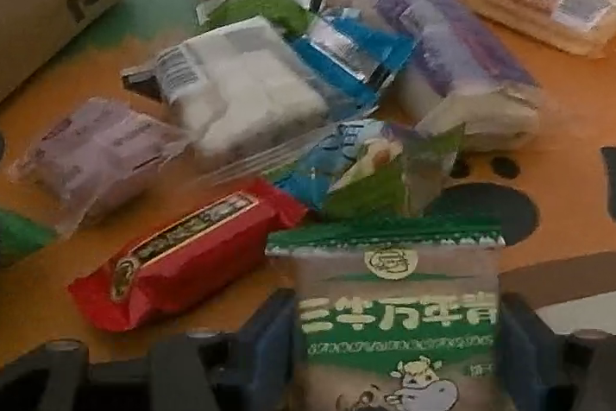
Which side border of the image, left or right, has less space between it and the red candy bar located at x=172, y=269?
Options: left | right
left

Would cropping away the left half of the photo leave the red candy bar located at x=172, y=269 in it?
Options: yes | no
no

